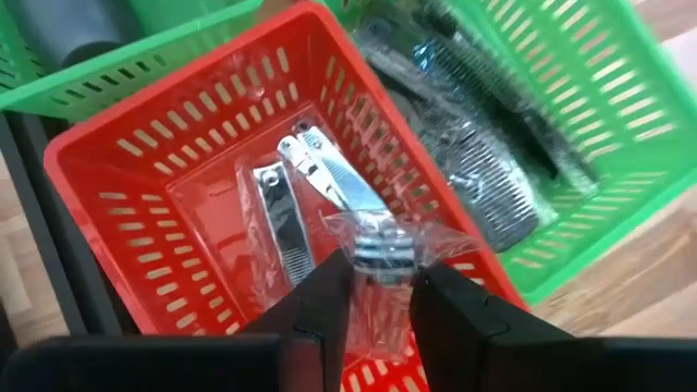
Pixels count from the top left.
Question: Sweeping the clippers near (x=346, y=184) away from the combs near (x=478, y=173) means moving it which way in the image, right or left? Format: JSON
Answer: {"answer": "left"}

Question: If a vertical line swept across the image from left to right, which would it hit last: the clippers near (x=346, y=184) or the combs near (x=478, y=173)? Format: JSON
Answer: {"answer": "the combs"}

